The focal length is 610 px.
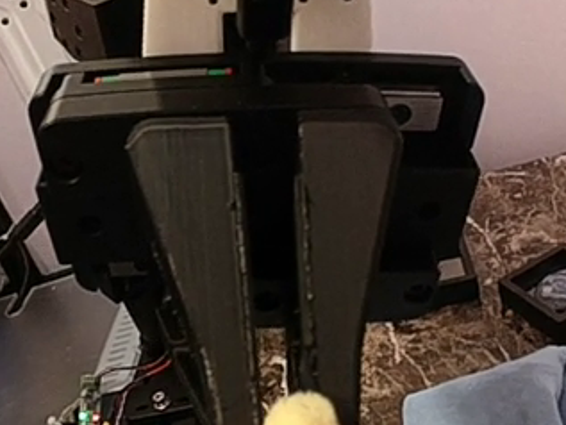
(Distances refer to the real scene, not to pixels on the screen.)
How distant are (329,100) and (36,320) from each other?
1.999ft

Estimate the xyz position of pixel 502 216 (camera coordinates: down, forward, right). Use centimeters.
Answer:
(0.1, 53.1, 19.9)

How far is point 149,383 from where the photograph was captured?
0.461 meters

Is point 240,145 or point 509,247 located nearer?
point 240,145

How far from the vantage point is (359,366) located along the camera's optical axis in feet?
0.312

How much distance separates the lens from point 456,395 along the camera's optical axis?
255mm

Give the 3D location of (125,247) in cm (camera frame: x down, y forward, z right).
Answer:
(0.7, 13.2, -3.5)

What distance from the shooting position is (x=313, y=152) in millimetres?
111

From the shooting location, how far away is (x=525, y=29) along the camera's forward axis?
0.593 meters

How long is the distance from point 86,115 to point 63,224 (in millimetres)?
27

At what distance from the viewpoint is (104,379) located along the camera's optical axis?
1.622 feet

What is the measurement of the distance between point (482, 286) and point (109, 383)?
316 mm

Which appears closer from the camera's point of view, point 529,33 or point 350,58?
point 350,58

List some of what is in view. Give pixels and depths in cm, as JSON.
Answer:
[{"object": "small black square box", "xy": [563, 290], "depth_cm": 39.4}]

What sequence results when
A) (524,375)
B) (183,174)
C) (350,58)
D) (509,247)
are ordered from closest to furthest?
1. (183,174)
2. (350,58)
3. (524,375)
4. (509,247)

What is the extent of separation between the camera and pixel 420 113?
5.31 inches

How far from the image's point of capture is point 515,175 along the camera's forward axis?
592mm
